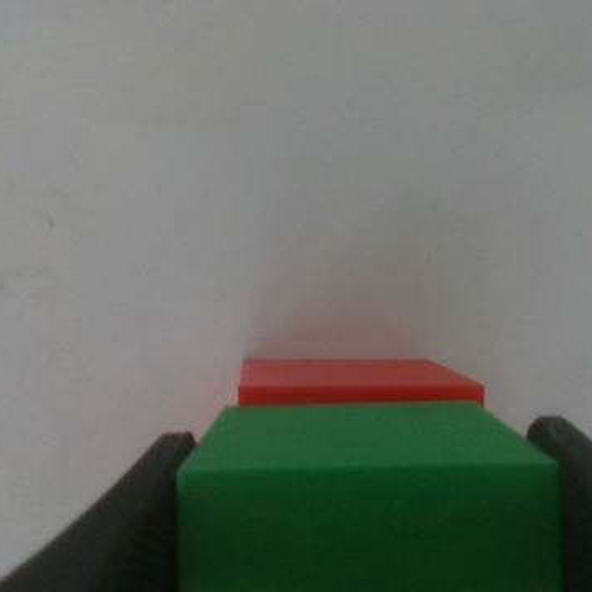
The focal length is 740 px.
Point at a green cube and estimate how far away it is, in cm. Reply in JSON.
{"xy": [367, 510], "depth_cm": 10.6}
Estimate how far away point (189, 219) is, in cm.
19.0
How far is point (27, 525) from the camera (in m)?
0.188
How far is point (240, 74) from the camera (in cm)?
19.0
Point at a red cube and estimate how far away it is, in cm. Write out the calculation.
Pixel: (359, 383)
Edges: (239, 382), (476, 382)
Span in the image = 476 - 239 = 237 px
True span ~ 5.9 cm
Depth = focal length * true span / span in the image = 740 * 5.9 / 237 = 18.4 cm
